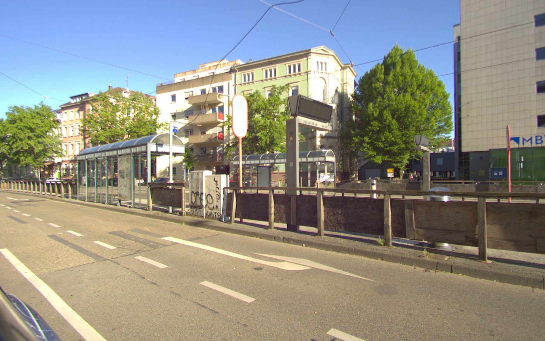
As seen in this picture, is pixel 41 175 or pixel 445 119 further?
pixel 41 175

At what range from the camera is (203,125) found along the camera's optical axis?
140 ft

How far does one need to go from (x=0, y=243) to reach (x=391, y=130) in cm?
2866

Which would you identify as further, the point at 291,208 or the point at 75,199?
the point at 75,199

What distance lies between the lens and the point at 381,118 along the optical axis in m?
28.8

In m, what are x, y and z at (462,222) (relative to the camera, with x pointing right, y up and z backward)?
(3.00, -0.80, -4.73)

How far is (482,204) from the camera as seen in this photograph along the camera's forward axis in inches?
181

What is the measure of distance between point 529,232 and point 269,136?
2664cm

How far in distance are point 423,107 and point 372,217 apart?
88.9ft

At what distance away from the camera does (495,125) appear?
1264 inches

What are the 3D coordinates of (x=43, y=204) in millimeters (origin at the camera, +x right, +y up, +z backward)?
(-12881, -1838, -16368)

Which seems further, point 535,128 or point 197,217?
point 535,128

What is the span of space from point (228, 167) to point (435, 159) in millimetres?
46318

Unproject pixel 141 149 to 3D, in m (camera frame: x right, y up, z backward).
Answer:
(-5.19, 0.81, -11.58)

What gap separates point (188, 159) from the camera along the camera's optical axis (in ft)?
128

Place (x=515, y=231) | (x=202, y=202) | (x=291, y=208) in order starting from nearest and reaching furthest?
(x=515, y=231)
(x=291, y=208)
(x=202, y=202)

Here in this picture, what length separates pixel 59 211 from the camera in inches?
510

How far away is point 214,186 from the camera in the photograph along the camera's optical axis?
8789 mm

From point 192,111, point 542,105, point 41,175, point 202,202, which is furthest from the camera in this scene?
point 41,175

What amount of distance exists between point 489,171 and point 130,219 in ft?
120

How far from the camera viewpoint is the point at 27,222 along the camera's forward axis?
9686 mm

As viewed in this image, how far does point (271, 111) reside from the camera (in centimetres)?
3265

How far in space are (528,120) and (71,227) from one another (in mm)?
39140
